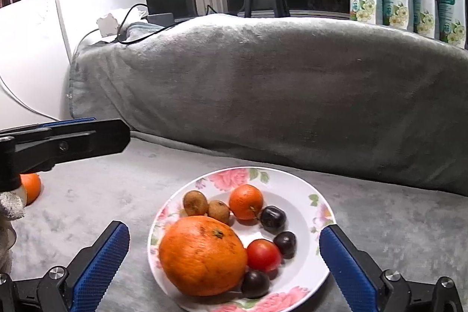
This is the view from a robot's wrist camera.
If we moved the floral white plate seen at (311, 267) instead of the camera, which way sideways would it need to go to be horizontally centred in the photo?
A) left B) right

A) left

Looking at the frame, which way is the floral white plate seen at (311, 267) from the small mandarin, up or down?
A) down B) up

A) down

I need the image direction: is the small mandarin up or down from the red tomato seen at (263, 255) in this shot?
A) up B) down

A) up

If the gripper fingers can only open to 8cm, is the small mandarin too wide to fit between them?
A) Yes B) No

B) No

